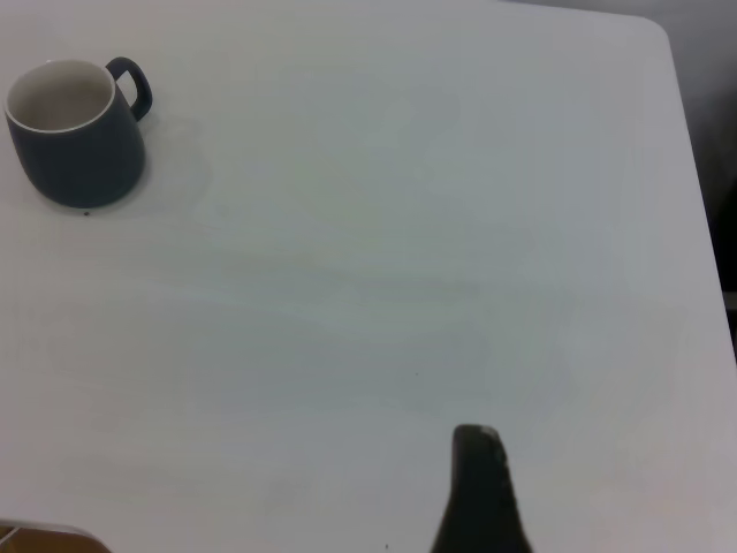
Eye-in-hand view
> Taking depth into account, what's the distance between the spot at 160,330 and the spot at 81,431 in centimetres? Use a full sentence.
Going straight from the spot at 160,330 to the spot at 81,431 covers 9 centimeters.
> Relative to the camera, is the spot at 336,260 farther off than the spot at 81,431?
yes
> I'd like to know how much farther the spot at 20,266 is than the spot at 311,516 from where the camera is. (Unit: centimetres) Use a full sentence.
The depth gap between the spot at 311,516 and the farther spot at 20,266 is 9 centimeters.
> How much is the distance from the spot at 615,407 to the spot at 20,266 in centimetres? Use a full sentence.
The spot at 615,407 and the spot at 20,266 are 47 centimeters apart.
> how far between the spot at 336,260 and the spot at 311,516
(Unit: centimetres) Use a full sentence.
The direct distance between the spot at 336,260 and the spot at 311,516 works out to 20 centimeters.
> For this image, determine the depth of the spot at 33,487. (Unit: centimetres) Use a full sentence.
Measured from the camera, the spot at 33,487 is 47 centimeters away.
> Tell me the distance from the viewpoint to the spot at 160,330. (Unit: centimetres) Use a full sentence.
The spot at 160,330 lies at roughly 53 centimeters from the camera.
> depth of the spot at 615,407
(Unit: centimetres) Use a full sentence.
The z-distance from the camera to the spot at 615,407 is 51 centimeters.
